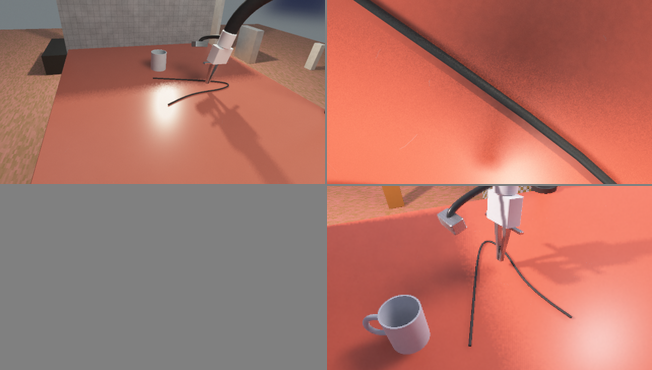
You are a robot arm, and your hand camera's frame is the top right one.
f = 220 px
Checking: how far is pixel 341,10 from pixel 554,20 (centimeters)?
~13.2 centimeters

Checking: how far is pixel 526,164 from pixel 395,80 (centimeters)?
~10.3 centimeters

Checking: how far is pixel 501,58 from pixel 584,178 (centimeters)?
~9.5 centimeters

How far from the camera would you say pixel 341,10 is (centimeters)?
~14.2 centimeters

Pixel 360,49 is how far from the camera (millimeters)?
~146 millimeters

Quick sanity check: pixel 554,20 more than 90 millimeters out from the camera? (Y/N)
Y

